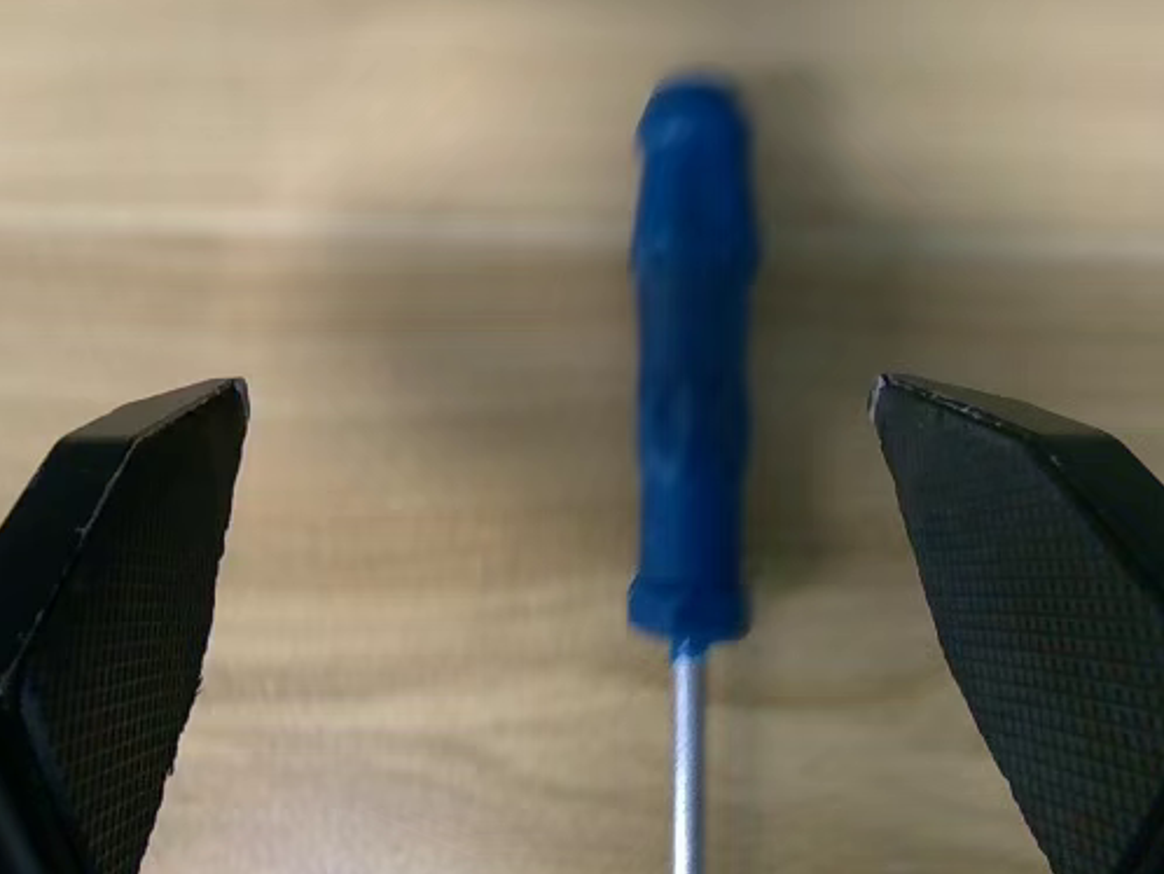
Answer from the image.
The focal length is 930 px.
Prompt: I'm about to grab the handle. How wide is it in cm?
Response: about 1.6 centimetres

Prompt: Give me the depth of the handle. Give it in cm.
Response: about 13.6 centimetres

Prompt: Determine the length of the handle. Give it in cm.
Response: about 8.7 centimetres

